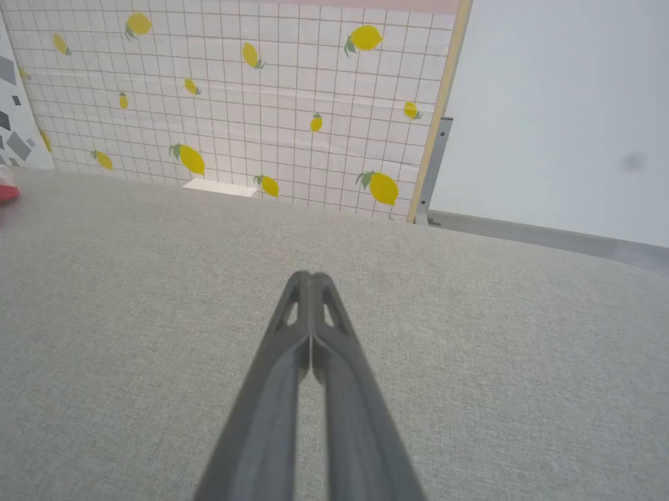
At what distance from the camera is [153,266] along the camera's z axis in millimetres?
334

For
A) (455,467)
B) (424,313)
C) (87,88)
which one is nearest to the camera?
(455,467)

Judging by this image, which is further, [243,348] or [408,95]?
[408,95]

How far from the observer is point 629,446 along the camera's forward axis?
0.24 m

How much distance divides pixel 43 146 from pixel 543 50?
1.54m

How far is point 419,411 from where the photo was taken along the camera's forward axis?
0.807ft

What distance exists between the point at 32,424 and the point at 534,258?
1.677 feet

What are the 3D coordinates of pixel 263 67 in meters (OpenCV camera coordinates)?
(-0.177, -0.460, 0.848)

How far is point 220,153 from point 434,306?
2.817 ft

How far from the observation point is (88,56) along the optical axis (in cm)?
89.5

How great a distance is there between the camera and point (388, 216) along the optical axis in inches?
38.88

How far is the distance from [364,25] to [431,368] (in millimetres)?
774

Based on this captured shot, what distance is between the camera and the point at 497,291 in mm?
368

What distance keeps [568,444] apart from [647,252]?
3.784 ft

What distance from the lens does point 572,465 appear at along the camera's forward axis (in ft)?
0.75

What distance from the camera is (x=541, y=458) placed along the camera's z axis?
23.0 centimetres

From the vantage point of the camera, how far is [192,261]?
1.138 feet

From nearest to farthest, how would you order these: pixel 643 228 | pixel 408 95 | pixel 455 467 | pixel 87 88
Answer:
pixel 455 467
pixel 408 95
pixel 87 88
pixel 643 228

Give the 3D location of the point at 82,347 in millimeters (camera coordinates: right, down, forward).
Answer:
(-198, 77, 251)

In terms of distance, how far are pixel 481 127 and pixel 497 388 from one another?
87.5cm

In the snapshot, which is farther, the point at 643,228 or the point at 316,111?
the point at 643,228

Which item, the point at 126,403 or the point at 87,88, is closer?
the point at 126,403

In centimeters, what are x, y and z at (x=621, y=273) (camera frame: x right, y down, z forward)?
(34.3, 2.8, 44.0)
